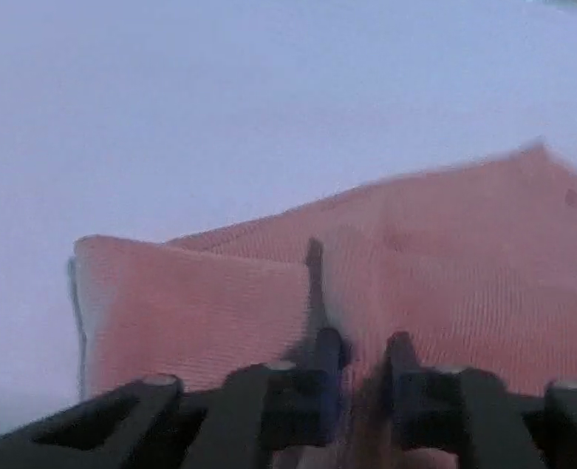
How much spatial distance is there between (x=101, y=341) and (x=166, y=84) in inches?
5.02

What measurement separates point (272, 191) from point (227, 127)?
0.124 feet

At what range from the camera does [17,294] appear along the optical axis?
0.515 feet

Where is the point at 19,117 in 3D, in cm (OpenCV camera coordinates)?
(-11.1, -4.6, 20.2)

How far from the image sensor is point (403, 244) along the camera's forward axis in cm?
19.1

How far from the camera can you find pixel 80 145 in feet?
0.655

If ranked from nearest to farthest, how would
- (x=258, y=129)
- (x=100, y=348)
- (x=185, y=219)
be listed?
(x=100, y=348) < (x=185, y=219) < (x=258, y=129)

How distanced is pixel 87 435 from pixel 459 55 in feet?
0.950

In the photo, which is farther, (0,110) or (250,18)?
(250,18)

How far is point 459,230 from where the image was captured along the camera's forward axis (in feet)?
0.661

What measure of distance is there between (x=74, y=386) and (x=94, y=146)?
9.6cm

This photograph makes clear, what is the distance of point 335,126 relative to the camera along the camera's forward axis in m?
0.237

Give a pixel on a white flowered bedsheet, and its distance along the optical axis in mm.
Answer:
[230, 66], 247 mm

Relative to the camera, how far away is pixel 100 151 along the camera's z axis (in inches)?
7.88

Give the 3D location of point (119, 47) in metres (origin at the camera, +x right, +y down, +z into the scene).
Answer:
(-0.082, -0.086, 0.241)

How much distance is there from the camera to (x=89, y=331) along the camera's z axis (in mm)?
149

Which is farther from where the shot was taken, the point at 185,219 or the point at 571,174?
the point at 571,174

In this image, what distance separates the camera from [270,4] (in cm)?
29.1
